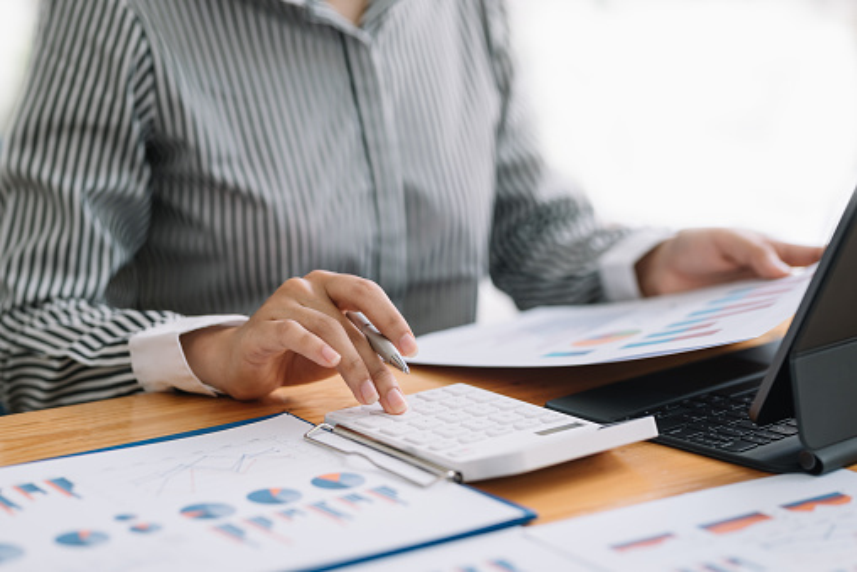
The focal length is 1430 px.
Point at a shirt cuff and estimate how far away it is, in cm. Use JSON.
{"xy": [169, 355], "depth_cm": 90.8}
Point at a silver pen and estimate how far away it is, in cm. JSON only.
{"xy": [378, 341], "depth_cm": 82.9}
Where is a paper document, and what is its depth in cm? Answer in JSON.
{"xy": [618, 329], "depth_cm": 97.8}
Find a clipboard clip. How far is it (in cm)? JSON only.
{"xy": [385, 451], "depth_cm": 74.8}
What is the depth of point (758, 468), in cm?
73.5
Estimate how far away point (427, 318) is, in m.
1.255
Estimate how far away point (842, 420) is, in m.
0.744
